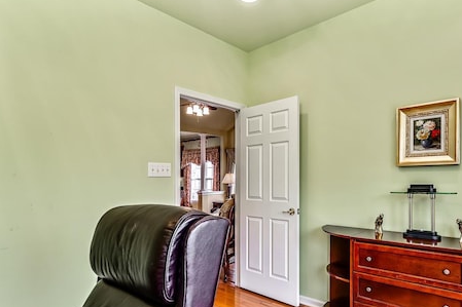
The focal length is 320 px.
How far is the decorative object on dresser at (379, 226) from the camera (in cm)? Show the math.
Endpoints: (380, 213), (378, 240)
True size ~ 19.4 cm
Apparent size = sqrt((380 - 378)**2 + (240 - 213)**2) = 27 px
Distance = focal length * true size / apparent size = 320 * 19.4 / 27 = 229.9 cm
